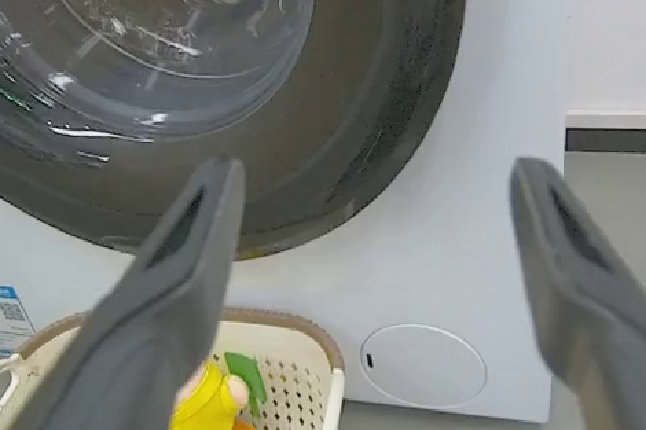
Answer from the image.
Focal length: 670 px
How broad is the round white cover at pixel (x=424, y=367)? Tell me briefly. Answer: Probably around 11.5 centimeters.
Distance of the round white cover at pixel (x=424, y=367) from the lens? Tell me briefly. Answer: Close to 61.0 centimeters.
